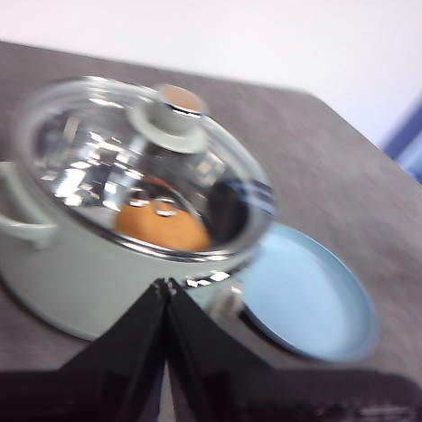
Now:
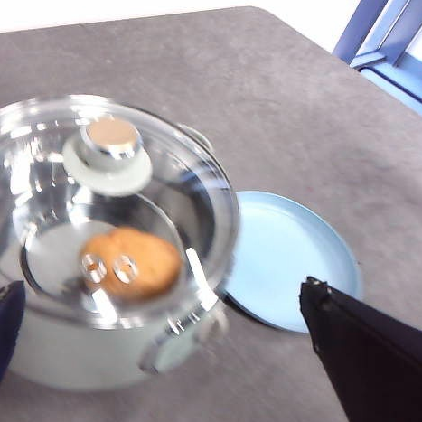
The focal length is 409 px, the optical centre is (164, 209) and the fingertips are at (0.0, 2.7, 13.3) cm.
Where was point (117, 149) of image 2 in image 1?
[182, 108]
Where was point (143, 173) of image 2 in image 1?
[196, 143]
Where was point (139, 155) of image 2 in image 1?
[196, 128]
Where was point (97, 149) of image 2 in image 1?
[165, 103]
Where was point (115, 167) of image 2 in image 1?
[174, 128]
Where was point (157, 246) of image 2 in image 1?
[190, 220]
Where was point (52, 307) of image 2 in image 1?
[92, 218]
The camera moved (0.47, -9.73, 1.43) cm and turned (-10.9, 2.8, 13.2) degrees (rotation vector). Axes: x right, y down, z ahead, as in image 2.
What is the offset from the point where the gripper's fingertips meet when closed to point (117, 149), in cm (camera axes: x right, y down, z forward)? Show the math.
In image 1: (182, 108)
Lens distortion: small
Corrected for the turn = (182, 108) rotated by (10.9, -2.8, -13.2) degrees = (128, 22)
Parallax in y = 22 - 149 = -127 px
Pixels from centre = 22 - 209 = -187 px
Depth = (focal length * move down - pixels from centre * move ahead) / parallax = (409 * (-9.73) - (-187) * 1.43) / (-127) = (-3979.57 - (-267.41)) / (-127) = -3712.16 / (-127) = 29.2 cm
Right of the camera = (x - centre x) * depth / focal length = (117 - 164) * 29.2 / 409 = -3.4 cm
Down from the camera = (y - centre y) * depth / focal length = (149 - 209) * 29.2 / 409 = -4.3 cm
From the fingertips = (right, down, depth) - fingertips = (-3.4, -4.3, 29.2) - (0.0, 2.7, 13.3) = (-3.4, -7.0, 15.9) cm
Would the fingertips close on that exact spot? no
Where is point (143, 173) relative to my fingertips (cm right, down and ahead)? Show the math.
In image 1: (196, 143)
Lens distortion: small
Corrected for the turn = (196, 143) rotated by (10.9, -2.8, -13.2) degrees = (151, 57)
Parallax in y = 57 - 173 = -116 px
Pixels from centre = 57 - 209 = -152 px
Depth = (focal length * move down - pixels from centre * move ahead) / parallax = (409 * (-9.73) - (-152) * 1.43) / (-116) = (-3979.57 - (-217.36)) / (-116) = -3762.21 / (-116) = 32.4 cm
Right of the camera = (x - centre x) * depth / focal length = (143 - 164) * 32.4 / 409 = -1.7 cm
Down from the camera = (y - centre y) * depth / focal length = (173 - 209) * 32.4 / 409 = -2.9 cm
From the fingertips = (right, down, depth) - fingertips = (-1.7, -2.9, 32.4) - (0.0, 2.7, 13.3) = (-1.7, -5.6, 19.1) cm
Would the fingertips close on that exact spot? no
